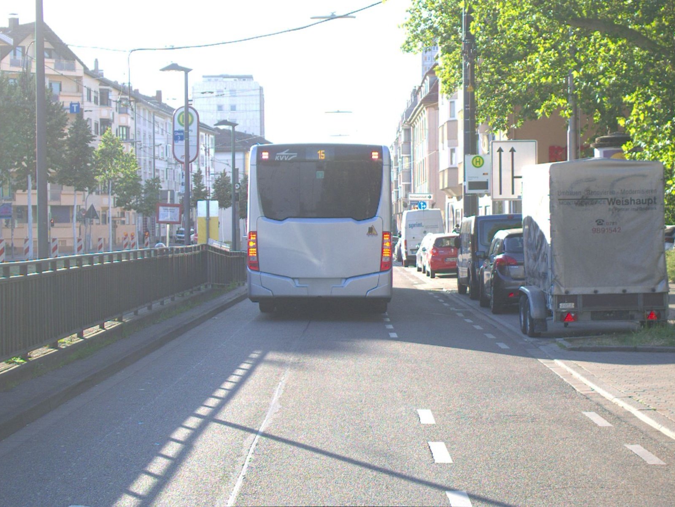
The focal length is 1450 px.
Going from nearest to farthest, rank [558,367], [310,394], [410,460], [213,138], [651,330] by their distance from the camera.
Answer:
[410,460]
[310,394]
[558,367]
[651,330]
[213,138]

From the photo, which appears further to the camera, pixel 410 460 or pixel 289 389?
pixel 289 389

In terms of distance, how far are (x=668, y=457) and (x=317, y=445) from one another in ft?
8.13

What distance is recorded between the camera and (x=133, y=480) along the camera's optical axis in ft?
29.1

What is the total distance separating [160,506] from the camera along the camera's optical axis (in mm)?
8130

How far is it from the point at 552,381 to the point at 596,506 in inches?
274

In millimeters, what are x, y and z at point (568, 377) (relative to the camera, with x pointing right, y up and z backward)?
(2509, -1336, -15749)

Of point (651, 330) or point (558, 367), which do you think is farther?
point (651, 330)

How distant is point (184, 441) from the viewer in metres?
10.5

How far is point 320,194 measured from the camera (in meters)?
24.5

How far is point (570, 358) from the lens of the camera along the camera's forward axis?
17.8 meters

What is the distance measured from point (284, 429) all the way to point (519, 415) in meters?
2.30

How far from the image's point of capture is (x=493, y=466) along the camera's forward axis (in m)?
9.60

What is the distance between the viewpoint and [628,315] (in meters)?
20.1

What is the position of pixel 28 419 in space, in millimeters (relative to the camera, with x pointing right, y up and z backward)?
(-2337, -1245, -10920)

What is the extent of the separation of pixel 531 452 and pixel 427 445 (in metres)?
0.75

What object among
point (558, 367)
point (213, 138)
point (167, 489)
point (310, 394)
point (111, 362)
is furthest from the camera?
point (213, 138)

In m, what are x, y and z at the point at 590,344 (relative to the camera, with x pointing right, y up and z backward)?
(3.46, -1.23, -19.77)

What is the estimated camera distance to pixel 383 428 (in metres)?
11.4

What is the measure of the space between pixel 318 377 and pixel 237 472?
20.2 ft

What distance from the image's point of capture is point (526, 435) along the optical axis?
36.5ft

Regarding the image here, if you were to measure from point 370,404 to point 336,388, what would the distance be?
138cm

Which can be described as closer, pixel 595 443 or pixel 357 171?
pixel 595 443
